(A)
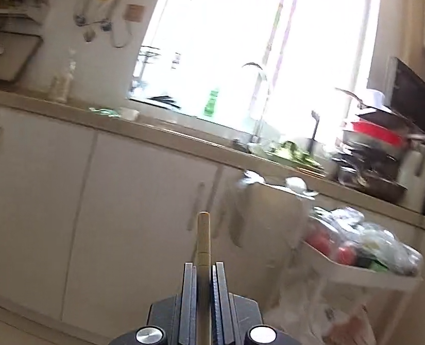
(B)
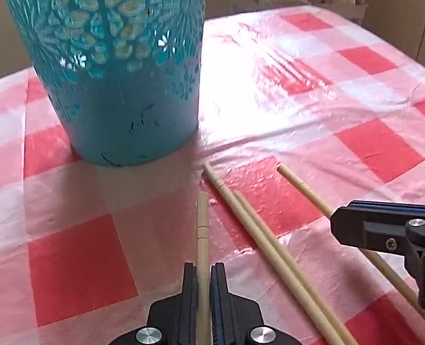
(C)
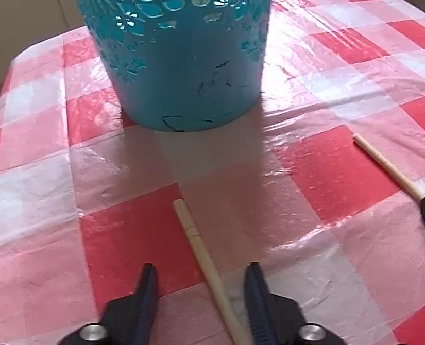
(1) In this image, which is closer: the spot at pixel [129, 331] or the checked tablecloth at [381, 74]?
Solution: the spot at pixel [129, 331]
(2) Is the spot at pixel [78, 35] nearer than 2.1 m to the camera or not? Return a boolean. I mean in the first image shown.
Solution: true
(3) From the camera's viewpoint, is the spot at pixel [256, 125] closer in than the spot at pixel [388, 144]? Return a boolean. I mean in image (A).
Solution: false
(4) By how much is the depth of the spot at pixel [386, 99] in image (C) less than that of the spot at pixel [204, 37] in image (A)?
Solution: 1.28 m
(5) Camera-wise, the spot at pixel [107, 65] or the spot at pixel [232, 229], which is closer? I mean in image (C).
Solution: the spot at pixel [232, 229]
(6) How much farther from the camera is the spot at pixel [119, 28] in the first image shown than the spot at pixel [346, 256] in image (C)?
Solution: 1.23 m
